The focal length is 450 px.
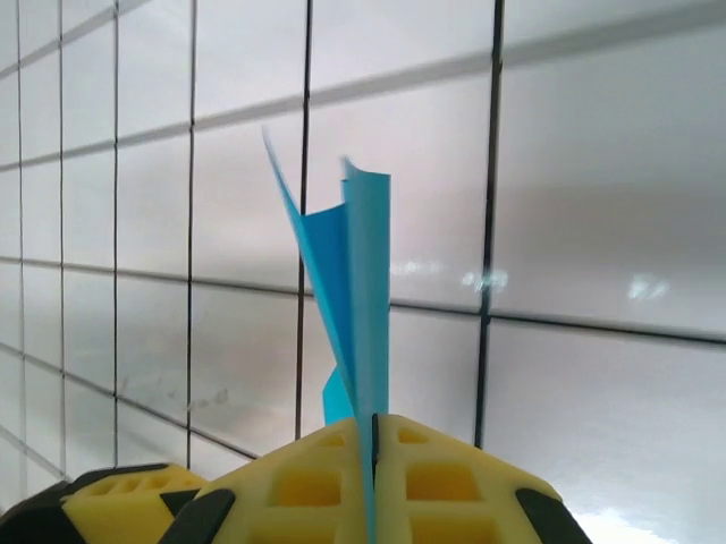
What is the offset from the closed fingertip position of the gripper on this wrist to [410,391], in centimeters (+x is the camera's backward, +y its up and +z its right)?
(-10.8, -1.7, 1.9)

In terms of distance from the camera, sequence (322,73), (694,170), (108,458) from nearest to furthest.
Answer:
(694,170) → (322,73) → (108,458)

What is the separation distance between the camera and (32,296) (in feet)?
1.48

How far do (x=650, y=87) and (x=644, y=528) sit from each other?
0.15 m

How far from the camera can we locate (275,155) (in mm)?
245

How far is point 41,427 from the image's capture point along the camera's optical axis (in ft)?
1.47

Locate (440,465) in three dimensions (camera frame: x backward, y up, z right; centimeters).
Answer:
(-7.0, -3.0, 1.2)

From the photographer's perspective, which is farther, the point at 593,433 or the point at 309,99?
the point at 309,99

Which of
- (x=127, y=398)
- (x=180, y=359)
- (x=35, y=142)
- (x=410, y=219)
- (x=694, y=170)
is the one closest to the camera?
(x=694, y=170)

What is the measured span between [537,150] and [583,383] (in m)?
0.09

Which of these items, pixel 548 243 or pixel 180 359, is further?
pixel 180 359

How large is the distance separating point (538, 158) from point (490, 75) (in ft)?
0.13

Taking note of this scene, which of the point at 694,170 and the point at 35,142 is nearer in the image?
the point at 694,170

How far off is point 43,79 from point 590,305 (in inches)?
19.89

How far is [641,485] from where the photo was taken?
0.15 metres

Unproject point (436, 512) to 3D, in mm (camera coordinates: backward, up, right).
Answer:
(-58, -31, 10)

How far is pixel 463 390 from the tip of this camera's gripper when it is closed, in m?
0.10

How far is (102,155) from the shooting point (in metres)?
0.36

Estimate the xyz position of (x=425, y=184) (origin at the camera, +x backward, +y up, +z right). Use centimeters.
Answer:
(-19.3, 4.0, 2.7)

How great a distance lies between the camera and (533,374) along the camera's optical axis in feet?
0.56

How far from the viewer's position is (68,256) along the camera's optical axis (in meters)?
0.40

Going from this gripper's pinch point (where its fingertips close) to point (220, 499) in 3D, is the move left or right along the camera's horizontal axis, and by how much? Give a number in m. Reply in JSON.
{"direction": "left", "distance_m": 0.022}

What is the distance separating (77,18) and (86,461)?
0.38 m

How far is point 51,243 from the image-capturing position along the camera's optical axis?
421 millimetres

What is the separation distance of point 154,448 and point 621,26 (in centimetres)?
36.4

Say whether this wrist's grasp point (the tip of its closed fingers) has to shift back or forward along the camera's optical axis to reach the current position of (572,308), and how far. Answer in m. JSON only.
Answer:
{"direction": "forward", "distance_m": 0.068}

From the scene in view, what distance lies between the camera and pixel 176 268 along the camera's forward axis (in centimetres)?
30.3
